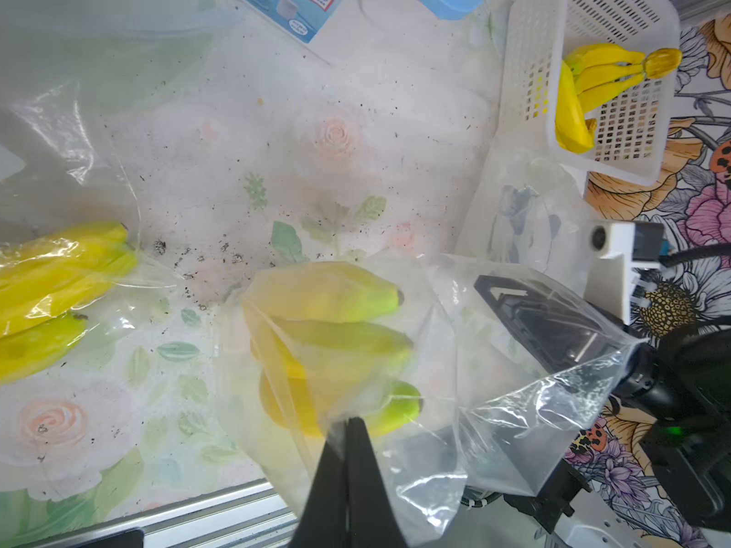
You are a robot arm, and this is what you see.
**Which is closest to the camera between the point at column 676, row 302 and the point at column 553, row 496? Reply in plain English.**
The point at column 553, row 496 sits closer.

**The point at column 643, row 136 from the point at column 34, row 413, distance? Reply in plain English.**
Best guess: 35.7 inches.

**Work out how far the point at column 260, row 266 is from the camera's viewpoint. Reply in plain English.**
Approximately 12.8 inches.

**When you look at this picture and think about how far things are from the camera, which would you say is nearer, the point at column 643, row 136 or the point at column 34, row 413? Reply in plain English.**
It's the point at column 34, row 413.

